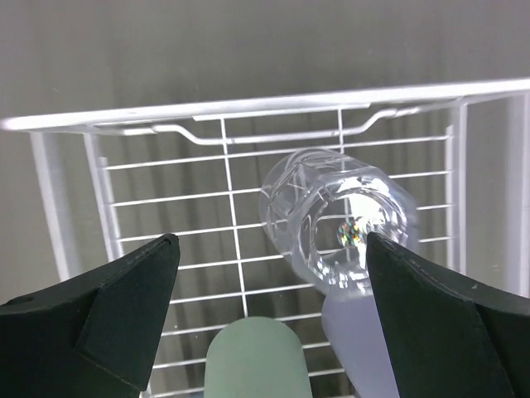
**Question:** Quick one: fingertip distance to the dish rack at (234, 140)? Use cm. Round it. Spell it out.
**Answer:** fourteen centimetres

